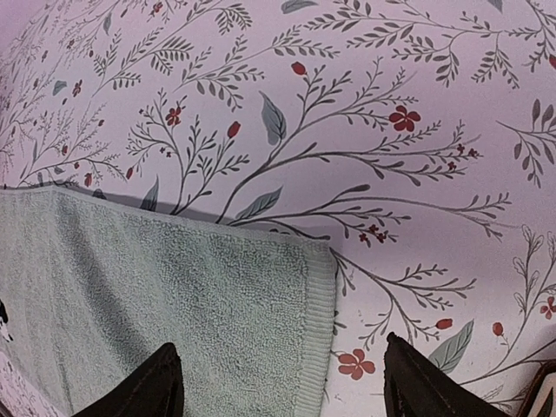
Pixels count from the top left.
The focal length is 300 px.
pixel (438,230) depth (from camera): 126 millimeters
shallower of pixel (282,350) and pixel (392,356): pixel (392,356)
Euclidean pixel (466,173)–pixel (466,285): 54 millimeters
less depth (pixel (340,76) vs pixel (466,173)): pixel (466,173)
